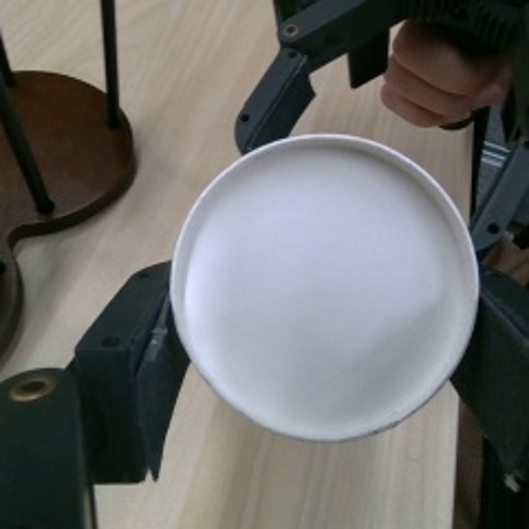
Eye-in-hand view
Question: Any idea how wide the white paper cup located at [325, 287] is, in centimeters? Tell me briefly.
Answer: In reality, the white paper cup located at [325, 287] is 5.1 centimeters wide.

